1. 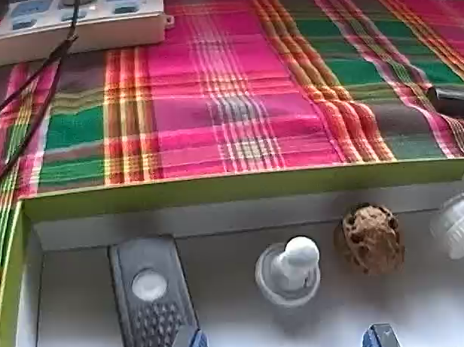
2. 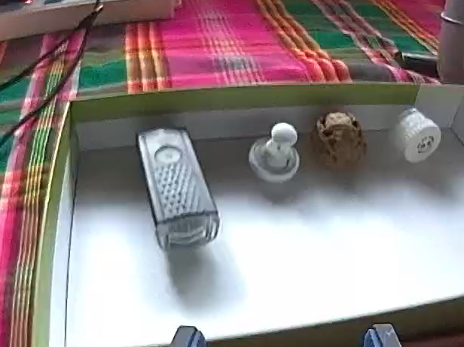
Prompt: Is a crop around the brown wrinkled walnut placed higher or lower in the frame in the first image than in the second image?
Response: Lower

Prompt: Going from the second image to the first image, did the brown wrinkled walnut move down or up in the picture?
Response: Down

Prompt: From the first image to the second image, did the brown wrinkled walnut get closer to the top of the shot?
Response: Yes

